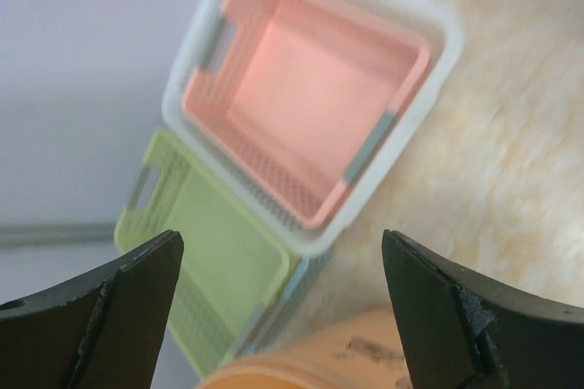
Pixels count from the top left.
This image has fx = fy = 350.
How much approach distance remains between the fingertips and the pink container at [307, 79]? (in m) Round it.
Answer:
0.36 metres
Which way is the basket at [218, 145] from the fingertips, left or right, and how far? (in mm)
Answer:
left 87 millimetres
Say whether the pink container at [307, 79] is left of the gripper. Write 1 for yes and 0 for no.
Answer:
0
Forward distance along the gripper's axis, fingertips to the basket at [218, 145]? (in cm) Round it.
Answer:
29 centimetres
